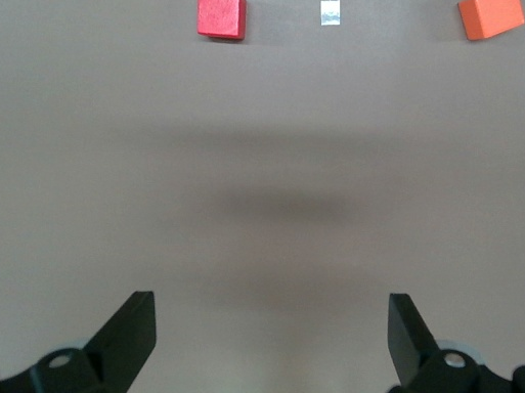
**Tell me whether the cube at (491, 13) is left or right of the end effector. Tell me briefly.**
For the cube at (491, 13), it's right.

**Tell me whether the red block at (220, 9) is left or right of the end effector. Tell me briefly.**
For the red block at (220, 9), it's left.

**Do the fingers need to come up or go down in the wrist cam's view to aim at the cube at (491, 13)? Tell me briefly.**
Move up in the image.

**How far in front of the end effector tip, along its axis, is the cube at (491, 13)? Tell me briefly.**
30.6 cm ahead.

**need the TCP aimed at the red block at (220, 9), camera frame up or down? Tell me briefly.**
Nudge it up.

**If the end effector travels 10 cm straight along where it's pointed, does it stop short of the red block at (220, 9)?**
yep

